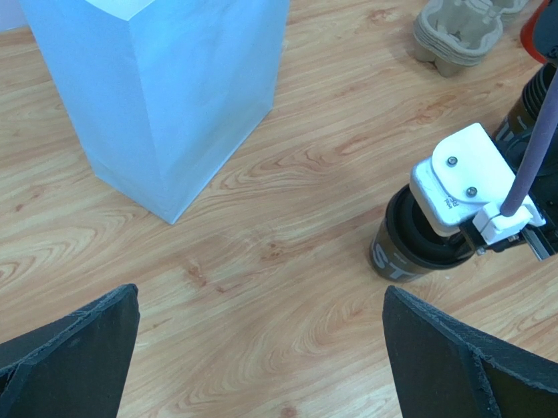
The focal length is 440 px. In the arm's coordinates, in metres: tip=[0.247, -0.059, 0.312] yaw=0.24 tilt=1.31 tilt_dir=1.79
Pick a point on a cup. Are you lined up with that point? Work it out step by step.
Cup: pixel (416, 246)
Going straight down, the gripper lands at: (235, 395)
Error right in the picture ≈ 0.156 m
Error up in the picture ≈ 0.119 m
Picture right, in the arm's axes = (cos(yaw), sin(yaw)) = (cos(0.24), sin(0.24)) = (0.971, 0.238)
Picture up, in the arm's axes = (-sin(yaw), cos(yaw)) = (-0.238, 0.971)
Move = error right * picture right + error up * picture up = 0.156 * (0.971, 0.238) + 0.119 * (-0.238, 0.971) = (0.123, 0.153) m
Goal = tip + move = (0.247, -0.059) + (0.123, 0.153) = (0.370, 0.094) m
Length of the move = sqrt(0.123^2 + 0.153^2) = 0.196 m
Lined up (within 0.02 m)? 0.196 >= 0.02, so no
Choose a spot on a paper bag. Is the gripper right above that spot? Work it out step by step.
Paper bag: pixel (160, 91)
Going straight down, the gripper lands at: (235, 395)
Error right in the picture ≈ -0.066 m
Error up in the picture ≈ 0.185 m
Picture right, in the arm's axes = (cos(yaw), sin(yaw)) = (cos(0.24), sin(0.24)) = (0.971, 0.238)
Picture up, in the arm's axes = (-sin(yaw), cos(yaw)) = (-0.238, 0.971)
Move = error right * picture right + error up * picture up = -0.066 * (0.971, 0.238) + 0.185 * (-0.238, 0.971) = (-0.108, 0.164) m
Goal = tip + move = (0.247, -0.059) + (-0.108, 0.164) = (0.139, 0.105) m
Length of the move = sqrt((-0.108)^2 + 0.164^2) = 0.196 m
Lined up (within 0.02 m)? 0.196 >= 0.02, so no
